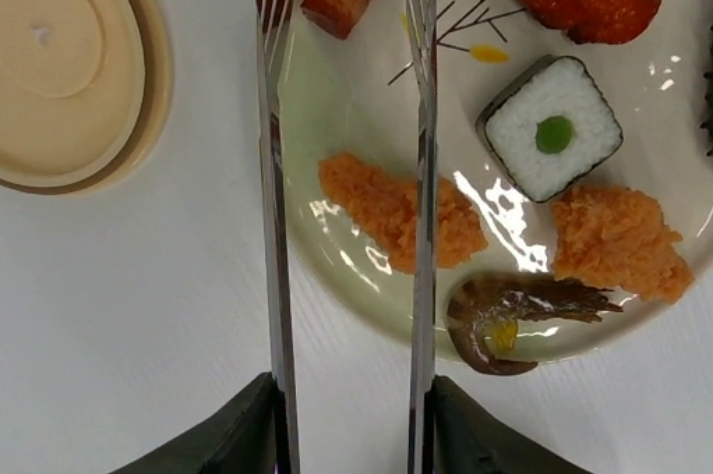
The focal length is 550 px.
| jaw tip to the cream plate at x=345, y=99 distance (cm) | 13.1 |
